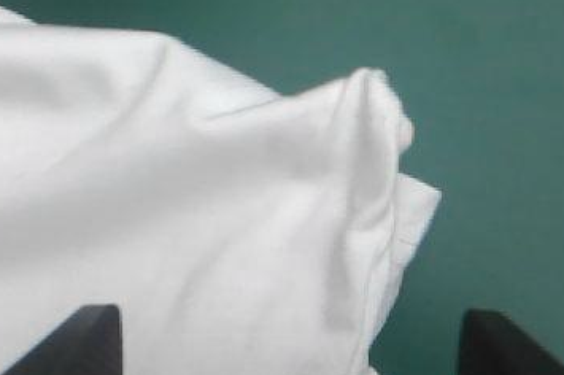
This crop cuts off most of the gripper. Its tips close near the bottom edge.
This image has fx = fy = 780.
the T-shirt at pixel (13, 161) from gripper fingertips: 12.9 centimetres.
